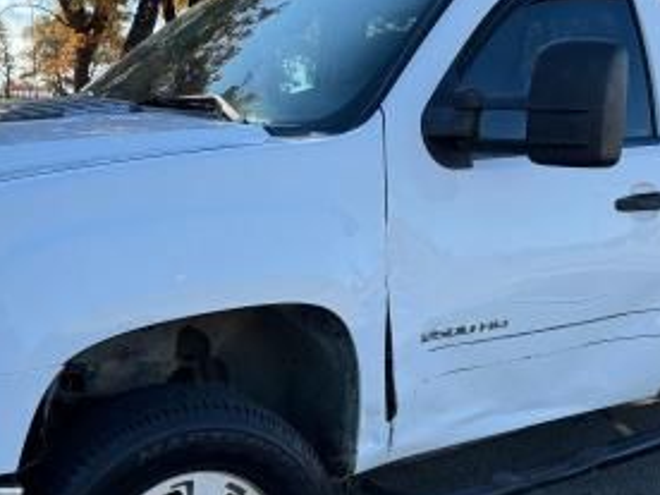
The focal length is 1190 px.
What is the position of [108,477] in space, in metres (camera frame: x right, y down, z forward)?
(-0.54, 0.56, 2.86)

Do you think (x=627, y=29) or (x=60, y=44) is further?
(x=60, y=44)

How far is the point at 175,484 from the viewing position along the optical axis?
3024 mm

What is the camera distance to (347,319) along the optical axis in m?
3.32

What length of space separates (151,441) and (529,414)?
1448 mm

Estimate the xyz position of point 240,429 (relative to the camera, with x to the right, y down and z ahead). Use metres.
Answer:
(-0.23, 0.47, 3.05)

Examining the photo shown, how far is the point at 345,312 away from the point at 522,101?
0.89 meters

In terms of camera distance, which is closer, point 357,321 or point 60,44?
point 357,321

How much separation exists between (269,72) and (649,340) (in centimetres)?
163

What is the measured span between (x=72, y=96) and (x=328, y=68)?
3.88ft

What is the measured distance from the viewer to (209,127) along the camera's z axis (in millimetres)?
3353

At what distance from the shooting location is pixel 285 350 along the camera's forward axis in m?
3.62

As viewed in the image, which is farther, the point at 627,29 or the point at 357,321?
the point at 627,29

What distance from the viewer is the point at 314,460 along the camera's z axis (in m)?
3.24

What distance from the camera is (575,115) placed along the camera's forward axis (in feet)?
10.7

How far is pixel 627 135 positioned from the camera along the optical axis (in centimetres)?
412

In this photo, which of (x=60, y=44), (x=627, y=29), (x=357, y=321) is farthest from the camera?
(x=60, y=44)

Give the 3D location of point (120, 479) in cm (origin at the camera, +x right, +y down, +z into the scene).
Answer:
(-51, 57, 290)

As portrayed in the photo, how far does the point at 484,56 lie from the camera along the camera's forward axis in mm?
3763

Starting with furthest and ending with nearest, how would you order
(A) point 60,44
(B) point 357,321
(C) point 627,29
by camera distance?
(A) point 60,44 → (C) point 627,29 → (B) point 357,321

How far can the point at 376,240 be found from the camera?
3357mm

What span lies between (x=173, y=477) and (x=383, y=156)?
107 cm

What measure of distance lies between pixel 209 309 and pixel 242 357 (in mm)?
636
